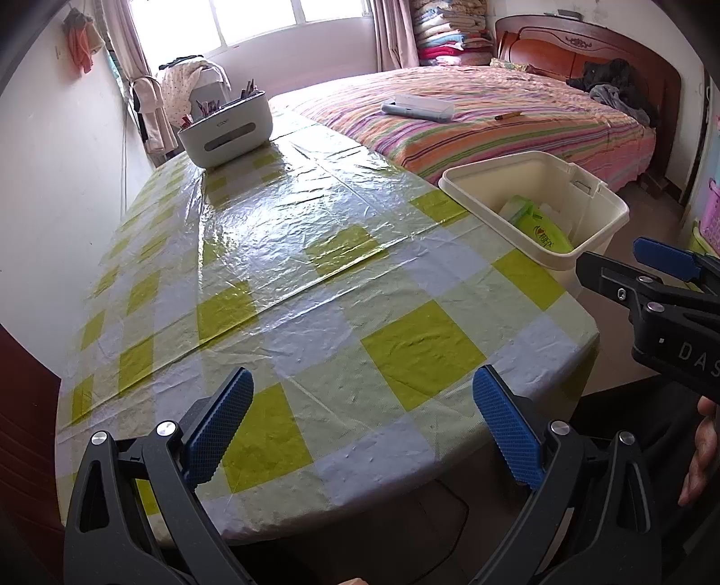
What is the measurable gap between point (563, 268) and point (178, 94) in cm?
230.3

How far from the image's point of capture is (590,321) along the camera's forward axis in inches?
5.78

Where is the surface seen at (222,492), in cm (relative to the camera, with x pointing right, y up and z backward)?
(-8.4, -11.7, -11.9)

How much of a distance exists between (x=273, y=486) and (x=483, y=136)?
544 mm

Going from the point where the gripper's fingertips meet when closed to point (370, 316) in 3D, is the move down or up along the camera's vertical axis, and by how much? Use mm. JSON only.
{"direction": "up", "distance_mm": 21}

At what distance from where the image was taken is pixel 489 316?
16.9 centimetres

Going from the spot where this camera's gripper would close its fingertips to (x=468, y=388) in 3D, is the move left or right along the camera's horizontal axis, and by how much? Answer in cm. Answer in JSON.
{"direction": "right", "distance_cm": 6.0}

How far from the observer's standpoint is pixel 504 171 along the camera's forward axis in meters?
0.30

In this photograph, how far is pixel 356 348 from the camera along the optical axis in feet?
0.56

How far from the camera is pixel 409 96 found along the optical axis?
1.465 ft

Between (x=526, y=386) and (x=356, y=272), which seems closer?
(x=526, y=386)

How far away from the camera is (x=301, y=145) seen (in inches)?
18.12

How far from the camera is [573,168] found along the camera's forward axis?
0.28 meters

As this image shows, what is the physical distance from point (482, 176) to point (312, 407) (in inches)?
12.22

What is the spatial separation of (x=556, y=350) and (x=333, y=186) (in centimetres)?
28.7

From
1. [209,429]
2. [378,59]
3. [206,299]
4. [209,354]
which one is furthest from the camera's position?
[378,59]

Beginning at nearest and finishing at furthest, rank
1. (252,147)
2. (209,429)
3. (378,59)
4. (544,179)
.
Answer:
(209,429) → (544,179) → (252,147) → (378,59)

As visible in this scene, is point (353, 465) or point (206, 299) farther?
point (206, 299)

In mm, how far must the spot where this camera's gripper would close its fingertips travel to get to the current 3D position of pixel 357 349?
41

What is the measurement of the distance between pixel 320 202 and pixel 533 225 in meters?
0.26

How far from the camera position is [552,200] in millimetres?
332

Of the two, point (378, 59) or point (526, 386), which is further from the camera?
point (378, 59)

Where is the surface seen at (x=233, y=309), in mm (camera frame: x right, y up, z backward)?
(-106, -12, -213)

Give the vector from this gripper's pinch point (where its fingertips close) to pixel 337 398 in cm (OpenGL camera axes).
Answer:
(-1.4, -2.5, -2.1)

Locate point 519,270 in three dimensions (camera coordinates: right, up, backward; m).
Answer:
(0.121, 0.019, -0.188)

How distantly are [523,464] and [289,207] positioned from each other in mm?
314

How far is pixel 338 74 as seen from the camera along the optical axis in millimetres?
2149
